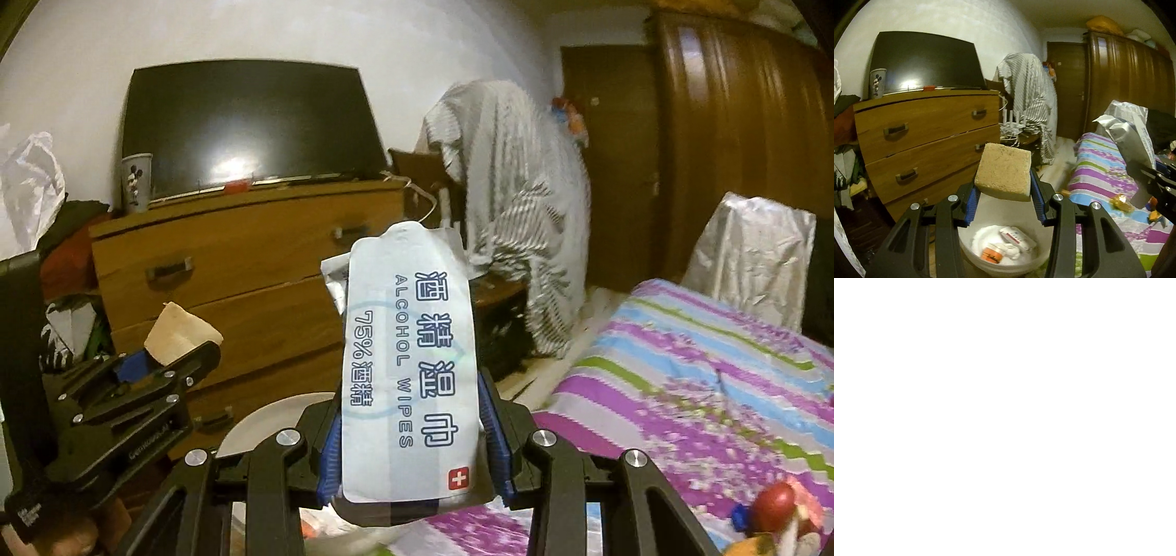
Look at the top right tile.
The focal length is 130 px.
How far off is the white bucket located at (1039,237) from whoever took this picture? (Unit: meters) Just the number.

0.317

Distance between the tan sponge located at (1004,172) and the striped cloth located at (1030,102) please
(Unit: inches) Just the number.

49.7

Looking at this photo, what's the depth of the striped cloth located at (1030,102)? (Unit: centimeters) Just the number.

125.9

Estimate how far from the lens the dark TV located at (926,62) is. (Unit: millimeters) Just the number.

550

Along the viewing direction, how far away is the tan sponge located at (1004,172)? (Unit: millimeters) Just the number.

91

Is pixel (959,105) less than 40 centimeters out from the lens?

no

